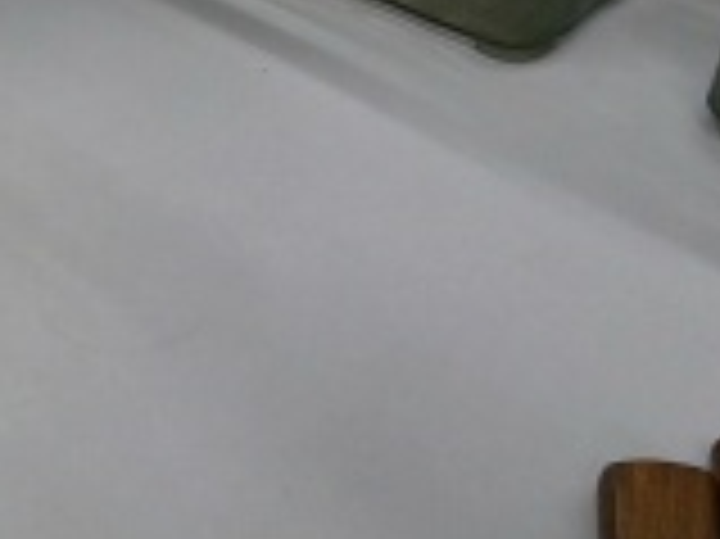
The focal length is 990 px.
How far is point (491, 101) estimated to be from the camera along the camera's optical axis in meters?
0.217

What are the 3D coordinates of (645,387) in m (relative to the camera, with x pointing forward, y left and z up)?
(0.163, -0.046, -0.019)

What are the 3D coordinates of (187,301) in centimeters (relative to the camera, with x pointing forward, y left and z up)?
(17.9, 3.2, -0.6)

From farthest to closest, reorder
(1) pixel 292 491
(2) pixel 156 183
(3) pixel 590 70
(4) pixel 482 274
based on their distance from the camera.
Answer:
1. (3) pixel 590 70
2. (2) pixel 156 183
3. (4) pixel 482 274
4. (1) pixel 292 491

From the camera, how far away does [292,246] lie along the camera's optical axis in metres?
0.189

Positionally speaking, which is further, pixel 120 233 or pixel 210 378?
pixel 120 233

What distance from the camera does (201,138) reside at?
0.213 m

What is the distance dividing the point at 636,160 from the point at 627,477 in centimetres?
8.2

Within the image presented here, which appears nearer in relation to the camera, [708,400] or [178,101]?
[708,400]

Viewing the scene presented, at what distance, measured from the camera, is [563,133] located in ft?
0.686

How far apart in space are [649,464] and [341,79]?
0.118m

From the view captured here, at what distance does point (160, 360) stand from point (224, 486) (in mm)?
29

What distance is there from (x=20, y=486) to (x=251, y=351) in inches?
1.78

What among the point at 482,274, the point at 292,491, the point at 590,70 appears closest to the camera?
the point at 292,491

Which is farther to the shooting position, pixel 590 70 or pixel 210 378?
pixel 590 70

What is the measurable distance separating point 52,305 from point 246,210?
0.043 metres

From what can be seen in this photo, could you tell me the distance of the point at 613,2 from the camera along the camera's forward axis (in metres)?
0.242

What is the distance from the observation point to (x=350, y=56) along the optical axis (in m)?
0.231

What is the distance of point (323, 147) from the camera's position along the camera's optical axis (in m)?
0.209

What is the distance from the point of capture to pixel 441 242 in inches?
7.39

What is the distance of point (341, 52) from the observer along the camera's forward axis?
9.15 inches

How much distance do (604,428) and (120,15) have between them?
0.160 meters

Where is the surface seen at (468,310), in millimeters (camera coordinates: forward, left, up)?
(176, -19, -7)
